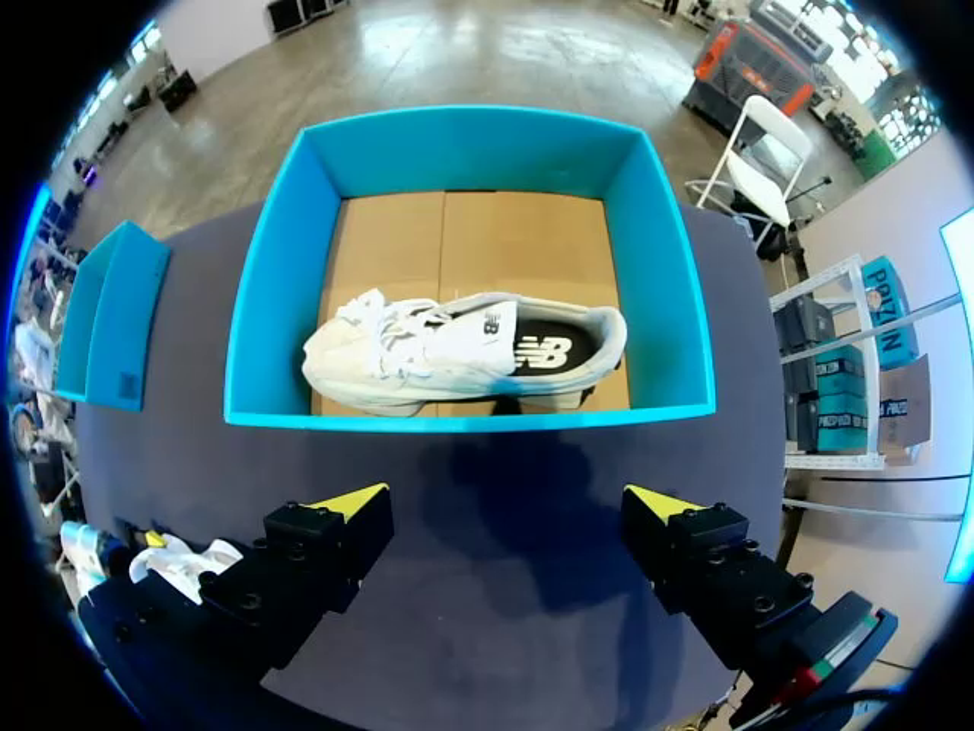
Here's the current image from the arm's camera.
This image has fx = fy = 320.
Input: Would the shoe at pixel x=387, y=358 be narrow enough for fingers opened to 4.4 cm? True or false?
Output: false
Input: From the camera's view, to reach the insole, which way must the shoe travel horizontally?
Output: right
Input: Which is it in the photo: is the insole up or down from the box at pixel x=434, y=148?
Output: down
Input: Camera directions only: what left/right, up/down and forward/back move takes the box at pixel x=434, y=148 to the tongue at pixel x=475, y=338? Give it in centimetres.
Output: 5.9 right / 22.3 down / 6.4 back
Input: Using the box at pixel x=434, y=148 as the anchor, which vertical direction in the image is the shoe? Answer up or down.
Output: down
